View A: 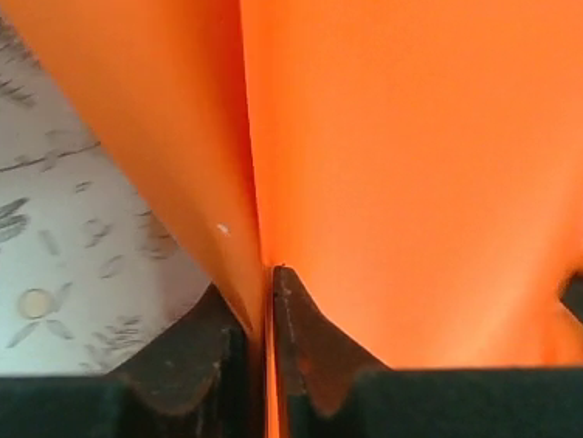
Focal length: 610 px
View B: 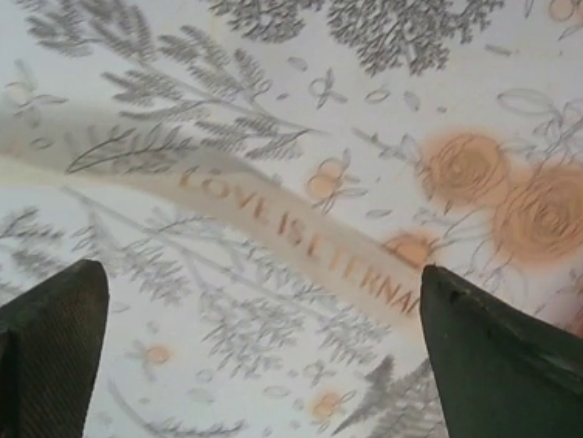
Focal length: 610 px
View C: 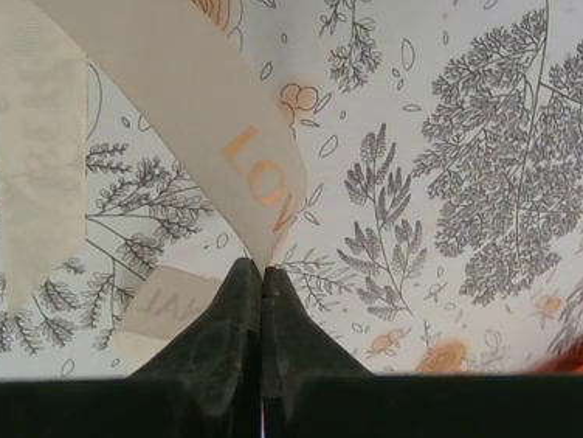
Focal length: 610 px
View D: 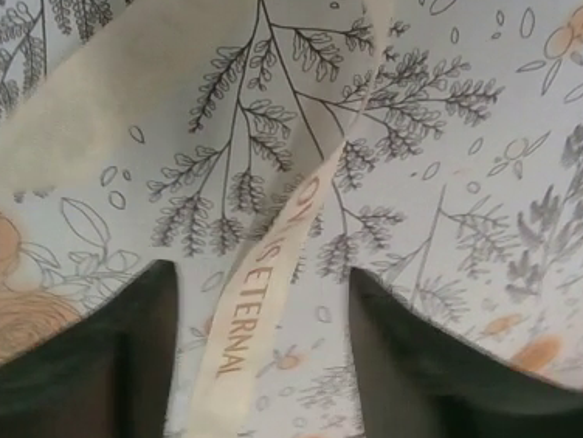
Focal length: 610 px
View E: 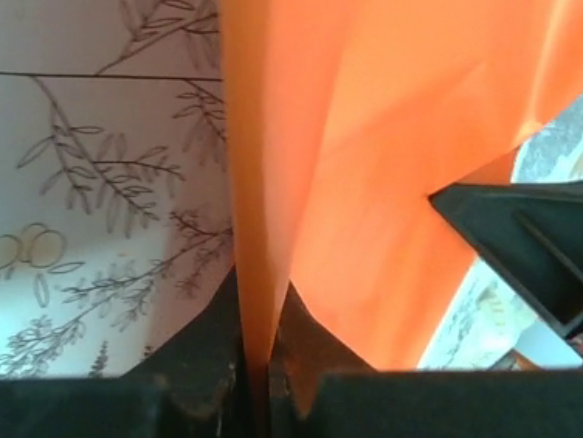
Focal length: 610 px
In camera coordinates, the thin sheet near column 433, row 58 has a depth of 20.5 centimeters.
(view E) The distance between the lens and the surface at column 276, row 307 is 10.9 centimeters.
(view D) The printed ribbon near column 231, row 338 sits 21.8 centimeters from the camera.
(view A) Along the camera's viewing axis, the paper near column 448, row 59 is 19.9 centimeters out.
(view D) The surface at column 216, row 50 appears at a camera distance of 13.8 centimeters.
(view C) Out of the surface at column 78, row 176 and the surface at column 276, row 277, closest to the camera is the surface at column 276, row 277.
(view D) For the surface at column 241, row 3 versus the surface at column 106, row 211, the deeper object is the surface at column 106, row 211.
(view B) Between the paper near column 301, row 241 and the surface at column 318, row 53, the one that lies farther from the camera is the paper near column 301, row 241.
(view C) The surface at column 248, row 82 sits 17.0 centimeters from the camera.
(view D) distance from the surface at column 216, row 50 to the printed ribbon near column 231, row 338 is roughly 11.4 centimeters
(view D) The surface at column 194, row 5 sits 12.8 centimeters from the camera.
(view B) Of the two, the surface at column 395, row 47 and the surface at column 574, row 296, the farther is the surface at column 574, row 296.
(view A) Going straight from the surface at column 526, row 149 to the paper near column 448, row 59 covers 5.4 centimeters.
